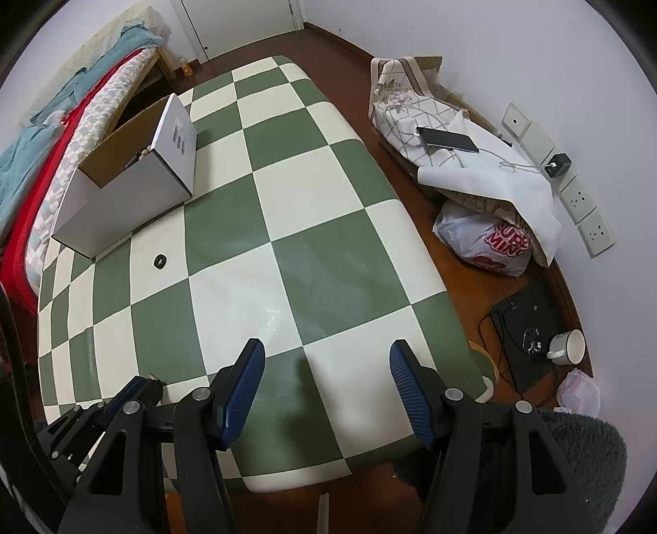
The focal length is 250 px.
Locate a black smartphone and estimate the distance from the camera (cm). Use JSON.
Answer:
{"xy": [447, 139], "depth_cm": 50.9}

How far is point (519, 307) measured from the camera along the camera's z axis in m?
0.542

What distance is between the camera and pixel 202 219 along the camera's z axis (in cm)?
20.6

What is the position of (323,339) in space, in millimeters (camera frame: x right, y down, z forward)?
(-2, 40, 162)

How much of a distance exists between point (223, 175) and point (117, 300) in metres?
0.169

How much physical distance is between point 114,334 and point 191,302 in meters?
0.108

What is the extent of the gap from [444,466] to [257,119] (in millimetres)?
326

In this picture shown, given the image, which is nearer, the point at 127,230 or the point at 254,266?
the point at 254,266

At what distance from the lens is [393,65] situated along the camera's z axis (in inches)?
19.31

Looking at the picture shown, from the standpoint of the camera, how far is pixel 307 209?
0.639 ft

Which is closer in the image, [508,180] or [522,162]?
[508,180]

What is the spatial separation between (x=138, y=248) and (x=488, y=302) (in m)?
0.726

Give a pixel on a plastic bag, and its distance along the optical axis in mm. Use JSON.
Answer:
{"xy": [484, 242], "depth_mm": 496}

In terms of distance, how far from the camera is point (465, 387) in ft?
0.462

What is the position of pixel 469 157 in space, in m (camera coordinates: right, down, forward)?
(0.337, -0.285, 0.479)

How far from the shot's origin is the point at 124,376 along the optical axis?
16.6 centimetres

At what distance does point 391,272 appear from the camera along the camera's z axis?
0.172 meters

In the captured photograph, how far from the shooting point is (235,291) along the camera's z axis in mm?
180

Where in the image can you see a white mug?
(568,347)

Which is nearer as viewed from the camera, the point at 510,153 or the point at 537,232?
the point at 537,232
